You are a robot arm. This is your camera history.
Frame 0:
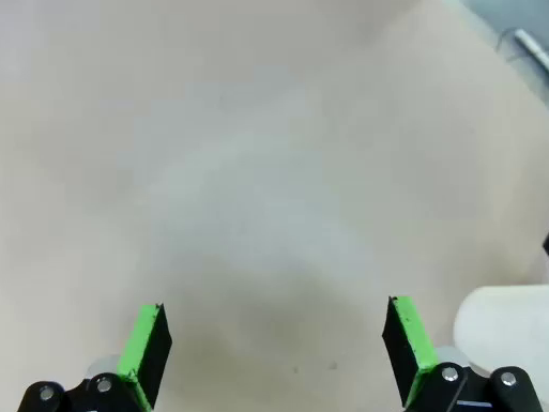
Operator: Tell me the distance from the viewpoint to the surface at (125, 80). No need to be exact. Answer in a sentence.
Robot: Relative to the camera, the surface at (125, 80) sits at a depth of 24 cm.
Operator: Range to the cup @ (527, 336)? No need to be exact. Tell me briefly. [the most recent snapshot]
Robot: The scene depth at the cup @ (527, 336) is 18 cm.
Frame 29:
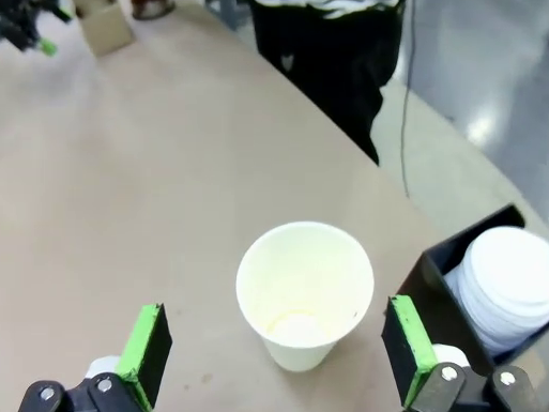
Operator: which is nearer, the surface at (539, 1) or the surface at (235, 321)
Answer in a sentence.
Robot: Comparing the surface at (539, 1) with the surface at (235, 321), the nearer to the camera is the surface at (235, 321).
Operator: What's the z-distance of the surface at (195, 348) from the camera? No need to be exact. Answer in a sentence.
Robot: The distance between the lens and the surface at (195, 348) is 37 cm.
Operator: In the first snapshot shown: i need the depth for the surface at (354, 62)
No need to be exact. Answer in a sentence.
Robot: The distance between the camera and the surface at (354, 62) comes out to 27 cm.
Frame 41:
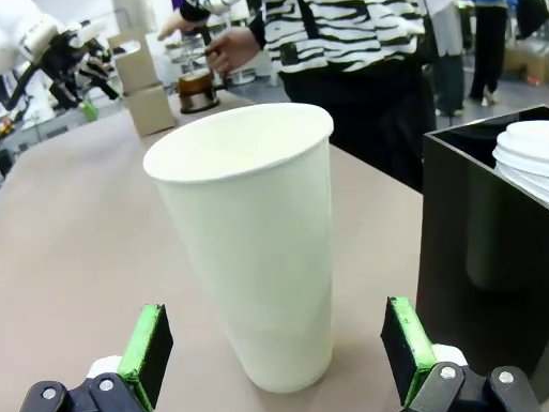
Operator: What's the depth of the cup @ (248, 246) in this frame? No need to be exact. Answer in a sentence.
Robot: The estimated depth of the cup @ (248, 246) from the camera is 16 cm.
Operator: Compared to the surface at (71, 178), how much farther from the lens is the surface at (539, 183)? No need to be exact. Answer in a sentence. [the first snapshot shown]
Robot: The range offset of the surface at (539, 183) beyond the surface at (71, 178) is 6 cm.
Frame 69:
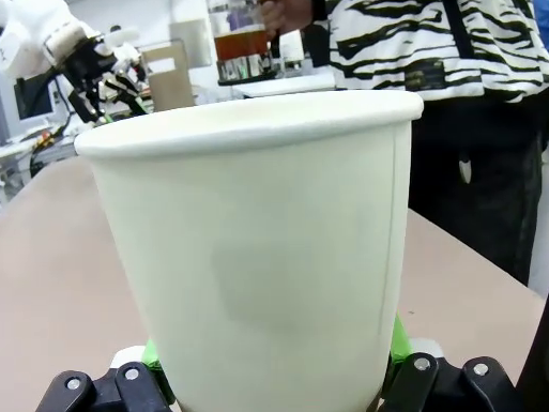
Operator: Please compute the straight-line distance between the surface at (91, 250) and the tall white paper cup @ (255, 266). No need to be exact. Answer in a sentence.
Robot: The surface at (91, 250) and the tall white paper cup @ (255, 266) are 40 cm apart.
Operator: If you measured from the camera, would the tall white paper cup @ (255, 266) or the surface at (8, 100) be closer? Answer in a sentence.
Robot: Between the surface at (8, 100) and the tall white paper cup @ (255, 266), the nearer to the camera turns out to be the tall white paper cup @ (255, 266).
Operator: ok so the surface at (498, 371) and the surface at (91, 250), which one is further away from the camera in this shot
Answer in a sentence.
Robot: Comparing the surface at (498, 371) with the surface at (91, 250), the object at greater depth is the surface at (91, 250).
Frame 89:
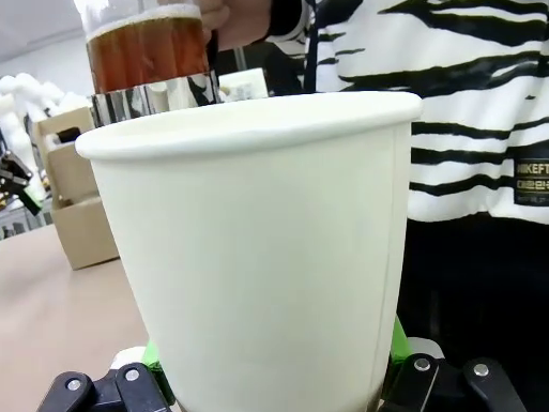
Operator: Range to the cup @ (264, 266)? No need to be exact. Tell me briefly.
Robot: The scene depth at the cup @ (264, 266) is 7 cm.
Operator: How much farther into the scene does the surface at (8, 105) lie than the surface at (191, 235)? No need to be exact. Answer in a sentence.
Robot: The depth of the surface at (8, 105) exceeds that of the surface at (191, 235) by 31 cm.
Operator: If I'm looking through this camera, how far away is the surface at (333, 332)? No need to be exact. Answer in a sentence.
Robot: From where the picture was taken, the surface at (333, 332) is about 8 cm away.
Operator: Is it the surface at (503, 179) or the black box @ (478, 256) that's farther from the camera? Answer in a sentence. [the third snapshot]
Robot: Of the surface at (503, 179) and the black box @ (478, 256), the one sitting further away is the black box @ (478, 256).
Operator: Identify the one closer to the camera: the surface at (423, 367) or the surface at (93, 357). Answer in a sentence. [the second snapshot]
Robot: Of the two, the surface at (423, 367) and the surface at (93, 357), the one nearest the camera is the surface at (423, 367).
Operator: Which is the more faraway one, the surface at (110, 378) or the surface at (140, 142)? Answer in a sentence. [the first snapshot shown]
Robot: Looking at the surface at (110, 378) and the surface at (140, 142), the one further back is the surface at (140, 142).
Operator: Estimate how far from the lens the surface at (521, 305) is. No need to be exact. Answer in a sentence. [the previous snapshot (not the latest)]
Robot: Looking through the camera, the surface at (521, 305) is about 23 cm away.
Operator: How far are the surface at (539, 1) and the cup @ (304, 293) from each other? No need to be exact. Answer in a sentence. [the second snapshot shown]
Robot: Between the surface at (539, 1) and the cup @ (304, 293), the distance is 390 cm.
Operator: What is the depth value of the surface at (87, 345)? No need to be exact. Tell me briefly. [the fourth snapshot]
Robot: The surface at (87, 345) is at a depth of 26 cm.
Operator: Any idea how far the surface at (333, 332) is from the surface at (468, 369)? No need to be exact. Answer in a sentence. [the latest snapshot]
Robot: The vector from the surface at (333, 332) to the surface at (468, 369) has a length of 5 cm.
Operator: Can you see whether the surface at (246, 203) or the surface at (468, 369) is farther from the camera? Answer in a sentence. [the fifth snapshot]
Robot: When the surface at (246, 203) and the surface at (468, 369) are compared by camera distance, the farther is the surface at (468, 369).
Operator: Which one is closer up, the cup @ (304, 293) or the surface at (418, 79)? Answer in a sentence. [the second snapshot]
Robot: Comparing the cup @ (304, 293) and the surface at (418, 79), the smaller distance from the camera belongs to the cup @ (304, 293).
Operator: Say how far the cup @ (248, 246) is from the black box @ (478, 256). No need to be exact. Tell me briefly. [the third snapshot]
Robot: Straight-line distance, the cup @ (248, 246) to the black box @ (478, 256): 11 cm.
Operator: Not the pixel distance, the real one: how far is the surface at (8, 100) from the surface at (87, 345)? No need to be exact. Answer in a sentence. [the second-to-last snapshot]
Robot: Measured in 3D, the distance from the surface at (8, 100) to the surface at (87, 345) is 650 cm.
